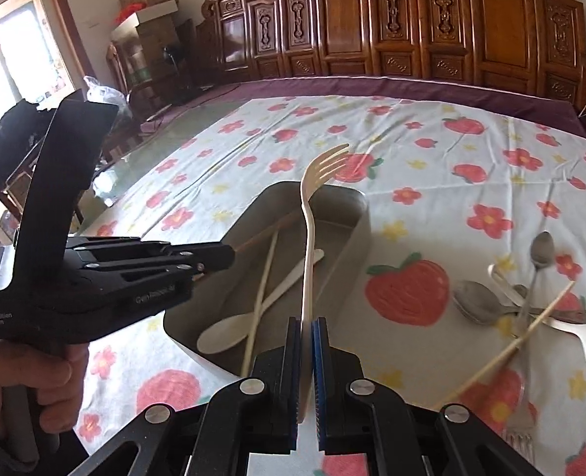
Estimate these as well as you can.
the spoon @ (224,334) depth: 254 millimetres
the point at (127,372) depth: 263 millimetres
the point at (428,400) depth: 185 millimetres
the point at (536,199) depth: 295 millimetres
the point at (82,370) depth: 130 millimetres
